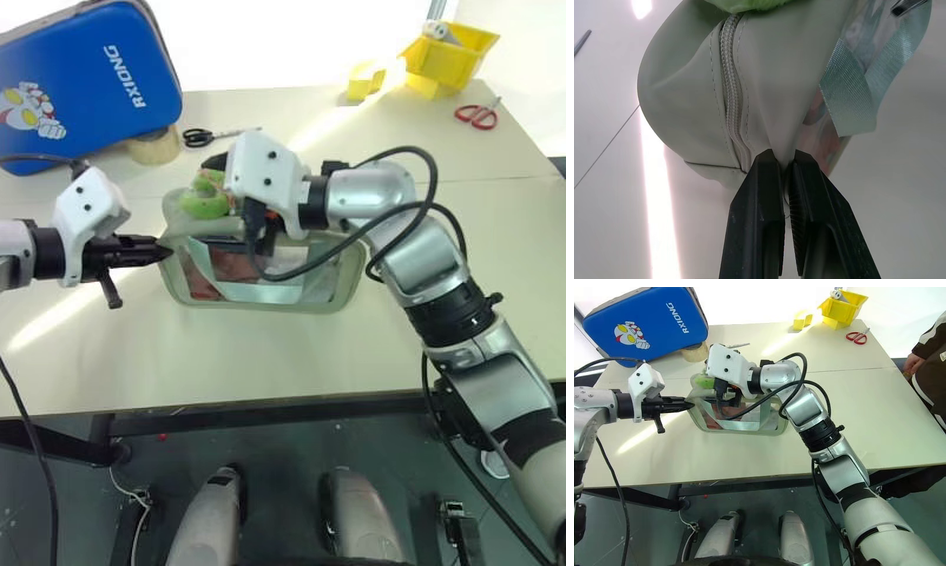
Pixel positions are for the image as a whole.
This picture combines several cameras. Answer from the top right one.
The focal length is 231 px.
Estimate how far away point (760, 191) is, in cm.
6.9
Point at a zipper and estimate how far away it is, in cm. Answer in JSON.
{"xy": [730, 93], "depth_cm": 9.5}
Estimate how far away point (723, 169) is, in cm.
14.2
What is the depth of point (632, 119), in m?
0.281
